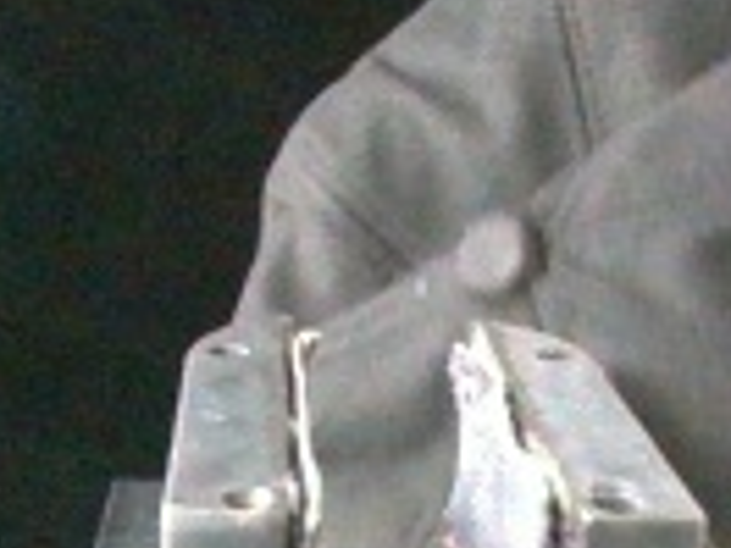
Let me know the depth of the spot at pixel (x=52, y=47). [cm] 119.1 cm.
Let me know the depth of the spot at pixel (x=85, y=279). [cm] 125.3 cm.
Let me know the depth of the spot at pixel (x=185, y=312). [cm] 130.4 cm.
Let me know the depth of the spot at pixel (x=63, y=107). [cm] 120.8 cm.
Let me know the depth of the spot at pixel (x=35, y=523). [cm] 128.6 cm.
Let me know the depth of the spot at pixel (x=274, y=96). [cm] 128.7 cm.
